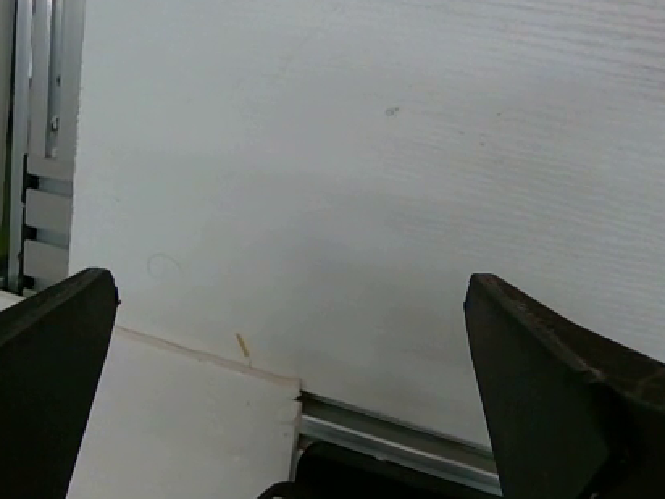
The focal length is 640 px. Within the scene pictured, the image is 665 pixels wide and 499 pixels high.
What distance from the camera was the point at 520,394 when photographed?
0.371ft

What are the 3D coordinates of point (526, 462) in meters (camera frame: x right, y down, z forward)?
(0.033, 0.036, 0.110)

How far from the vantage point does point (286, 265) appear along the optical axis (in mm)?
287

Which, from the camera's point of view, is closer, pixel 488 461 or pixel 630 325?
pixel 630 325

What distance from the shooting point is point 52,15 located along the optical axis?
32.1cm

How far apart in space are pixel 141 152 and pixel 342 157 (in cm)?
10.0

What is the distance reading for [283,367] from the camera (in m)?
0.300

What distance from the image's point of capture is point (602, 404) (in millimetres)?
82

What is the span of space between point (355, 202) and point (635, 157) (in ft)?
0.356

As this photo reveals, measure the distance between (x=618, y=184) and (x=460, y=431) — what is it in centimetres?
12.3

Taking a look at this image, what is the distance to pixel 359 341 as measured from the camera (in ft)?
0.935

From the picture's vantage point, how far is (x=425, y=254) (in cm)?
26.7

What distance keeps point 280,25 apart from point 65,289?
0.568ft

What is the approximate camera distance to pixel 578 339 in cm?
10.2

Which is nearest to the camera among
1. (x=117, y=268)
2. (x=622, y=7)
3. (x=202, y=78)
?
(x=622, y=7)

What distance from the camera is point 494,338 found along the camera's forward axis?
0.421ft

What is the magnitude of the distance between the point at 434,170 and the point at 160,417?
185mm

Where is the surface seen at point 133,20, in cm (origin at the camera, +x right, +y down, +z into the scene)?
(-9.2, -10.6, 28.3)

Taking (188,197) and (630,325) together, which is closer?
(630,325)

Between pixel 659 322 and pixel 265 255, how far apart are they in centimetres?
16.2

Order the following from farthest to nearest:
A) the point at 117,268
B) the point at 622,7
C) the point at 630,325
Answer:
the point at 117,268 → the point at 630,325 → the point at 622,7

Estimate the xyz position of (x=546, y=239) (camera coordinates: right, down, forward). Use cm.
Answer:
(8.3, -0.4, 25.1)

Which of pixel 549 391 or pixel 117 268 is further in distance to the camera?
pixel 117 268
